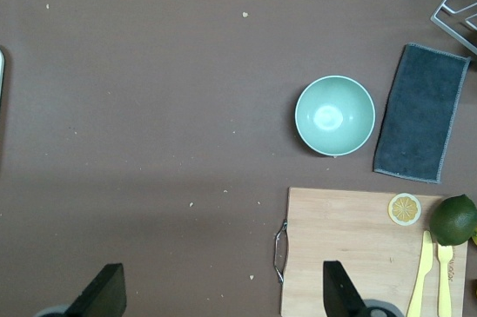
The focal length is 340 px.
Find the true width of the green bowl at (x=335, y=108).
The estimated width of the green bowl at (x=335, y=108) is 5.2 inches.

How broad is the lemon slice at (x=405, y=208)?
The estimated width of the lemon slice at (x=405, y=208) is 2.3 inches.

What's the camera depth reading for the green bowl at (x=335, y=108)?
From the viewpoint of this photo, the green bowl at (x=335, y=108) is 23.4 inches away.

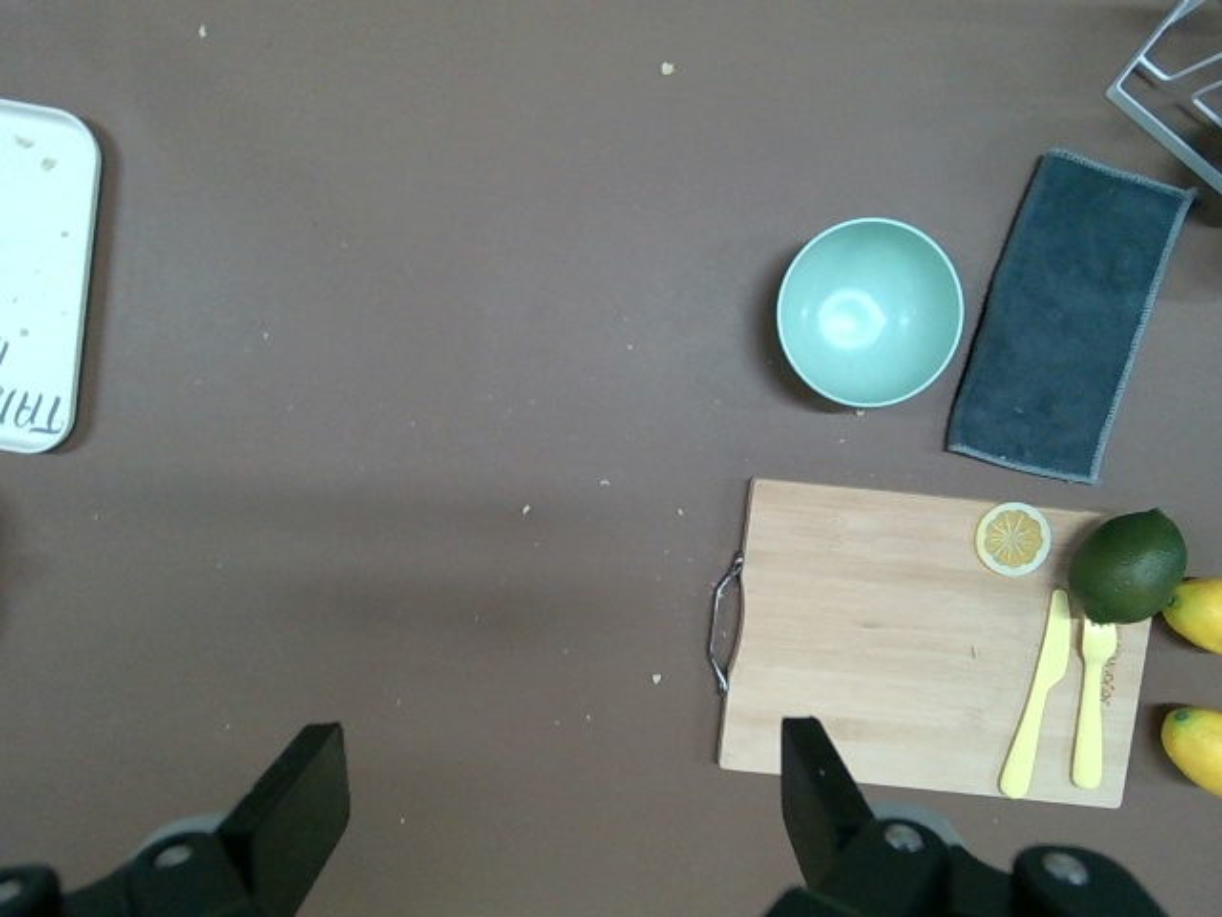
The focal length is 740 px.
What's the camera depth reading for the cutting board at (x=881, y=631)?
From the viewpoint of this photo, the cutting board at (x=881, y=631) is 23.0 inches away.

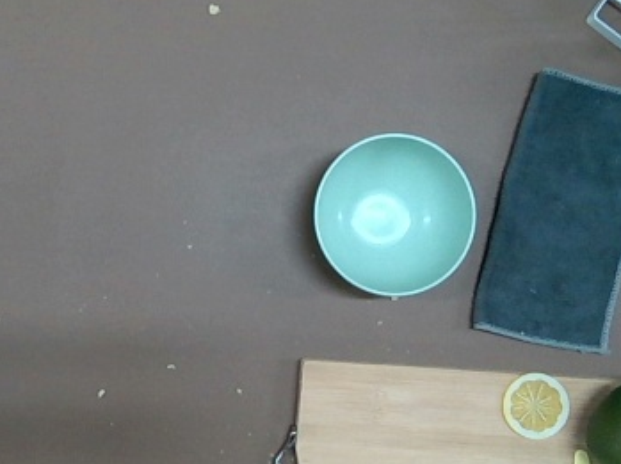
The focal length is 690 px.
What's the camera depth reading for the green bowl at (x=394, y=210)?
From the viewpoint of this photo, the green bowl at (x=394, y=210) is 23.7 inches away.

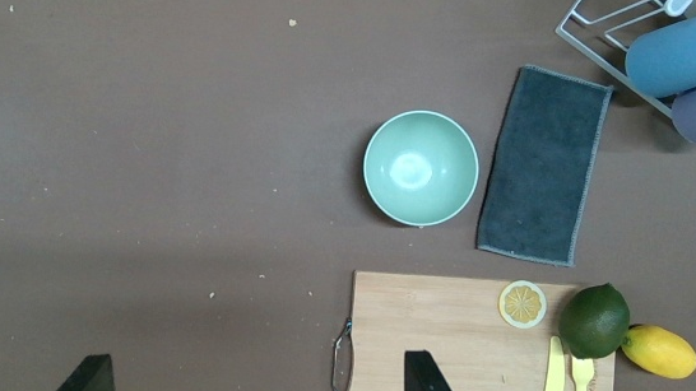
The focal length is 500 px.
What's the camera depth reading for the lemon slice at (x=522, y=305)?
From the viewpoint of this photo, the lemon slice at (x=522, y=305) is 23.8 inches away.

